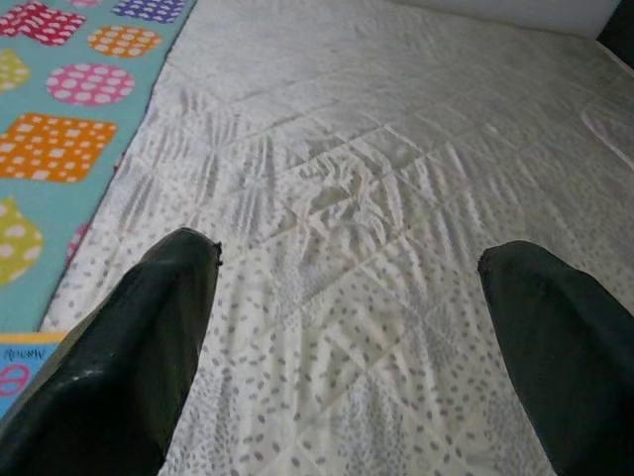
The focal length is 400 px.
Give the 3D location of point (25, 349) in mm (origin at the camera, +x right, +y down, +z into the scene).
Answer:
(-257, 101, 357)

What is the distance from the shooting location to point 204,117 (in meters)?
0.65

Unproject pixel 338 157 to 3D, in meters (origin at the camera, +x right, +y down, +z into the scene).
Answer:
(0.032, -0.122, 0.638)

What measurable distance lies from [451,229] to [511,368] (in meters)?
0.50

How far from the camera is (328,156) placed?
0.64 metres

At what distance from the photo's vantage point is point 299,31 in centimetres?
94.0

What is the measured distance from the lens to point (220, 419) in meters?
0.35

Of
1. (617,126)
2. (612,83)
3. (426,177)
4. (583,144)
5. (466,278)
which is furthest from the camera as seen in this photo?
(612,83)

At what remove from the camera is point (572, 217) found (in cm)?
64.9

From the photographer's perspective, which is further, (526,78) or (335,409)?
(526,78)

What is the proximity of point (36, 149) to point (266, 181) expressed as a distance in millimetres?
306

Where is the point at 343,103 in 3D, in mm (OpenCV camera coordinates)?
(48, -243, 753)

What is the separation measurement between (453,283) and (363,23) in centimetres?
81.9

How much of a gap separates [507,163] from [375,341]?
46.8cm

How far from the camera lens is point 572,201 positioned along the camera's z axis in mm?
679

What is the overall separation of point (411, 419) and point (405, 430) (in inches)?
0.48

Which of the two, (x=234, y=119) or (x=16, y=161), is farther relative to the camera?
(x=234, y=119)

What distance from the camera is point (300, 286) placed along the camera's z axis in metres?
0.46

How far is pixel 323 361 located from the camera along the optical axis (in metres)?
0.40

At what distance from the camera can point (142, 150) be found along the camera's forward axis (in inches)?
22.47

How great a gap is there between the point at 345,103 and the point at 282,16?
38.8 cm

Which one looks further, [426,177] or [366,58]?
[366,58]

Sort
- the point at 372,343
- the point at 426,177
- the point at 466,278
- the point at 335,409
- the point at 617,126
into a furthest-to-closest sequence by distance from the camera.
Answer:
the point at 617,126
the point at 426,177
the point at 466,278
the point at 372,343
the point at 335,409
